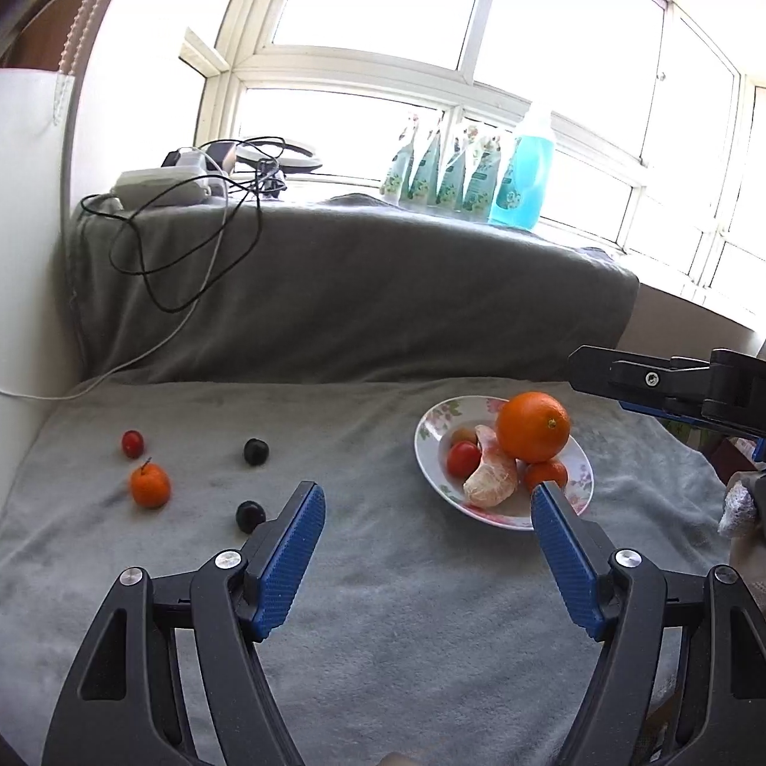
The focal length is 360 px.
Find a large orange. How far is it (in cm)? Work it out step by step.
Location: (531, 426)
Endpoints: (520, 459), (545, 393)
Apparent size = √((545 - 520)² + (459 - 393)²) = 71 px
Physical size ≈ 6.2 cm
Depth = focal length × physical size / apparent size = 360 × 6.2 / 71 = 31.4 cm
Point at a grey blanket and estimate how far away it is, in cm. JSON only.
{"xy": [430, 639], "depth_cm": 19.9}
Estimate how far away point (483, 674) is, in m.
0.180
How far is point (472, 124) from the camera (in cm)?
64.7
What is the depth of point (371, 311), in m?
0.423
